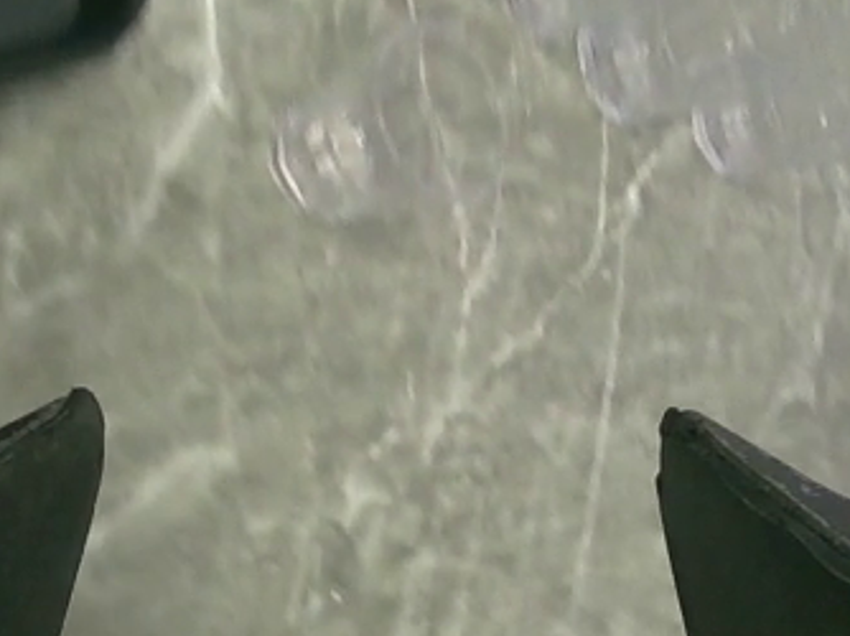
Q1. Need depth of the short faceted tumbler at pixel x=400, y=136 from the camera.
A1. Looks like 42.6cm.

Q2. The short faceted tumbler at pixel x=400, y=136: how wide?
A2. Somewhere near 7.0cm.

